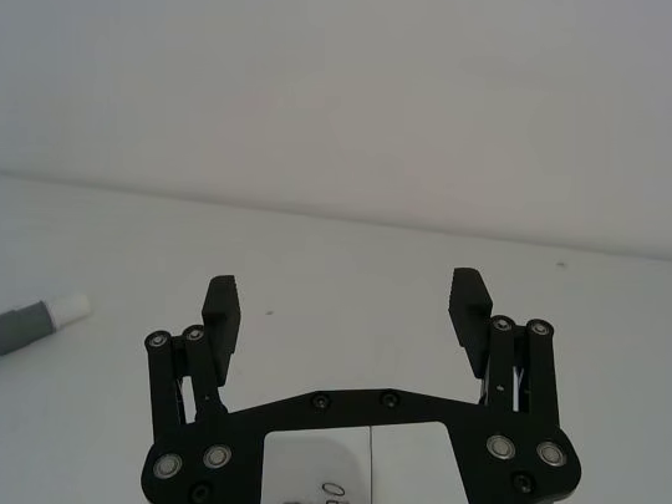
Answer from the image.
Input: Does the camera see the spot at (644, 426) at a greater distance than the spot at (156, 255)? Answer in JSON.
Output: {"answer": false}
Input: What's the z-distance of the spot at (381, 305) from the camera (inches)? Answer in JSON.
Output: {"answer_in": 16.6}
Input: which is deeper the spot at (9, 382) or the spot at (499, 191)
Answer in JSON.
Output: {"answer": "spot at (499, 191)"}
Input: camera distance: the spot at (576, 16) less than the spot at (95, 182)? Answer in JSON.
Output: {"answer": true}
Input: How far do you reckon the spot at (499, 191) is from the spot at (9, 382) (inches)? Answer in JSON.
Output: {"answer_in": 18.6}
